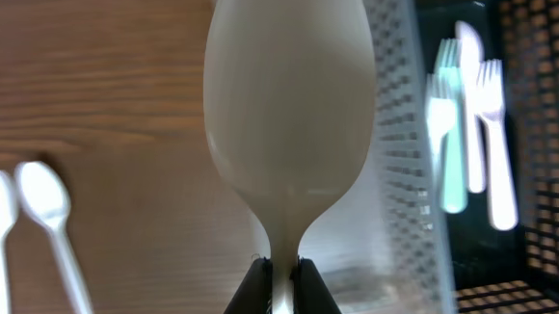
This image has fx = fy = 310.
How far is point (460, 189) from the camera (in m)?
0.296
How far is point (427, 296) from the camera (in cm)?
24.3
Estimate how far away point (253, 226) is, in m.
0.304
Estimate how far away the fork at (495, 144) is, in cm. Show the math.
Actual span ≈ 15.9 cm
Edge pixels: (487, 61), (504, 229)
Apparent span = √((504 - 487)² + (229 - 61)²) = 169 px
Depth = focal length × actual span / apparent span = 310 × 15.9 / 169 = 29.2 cm
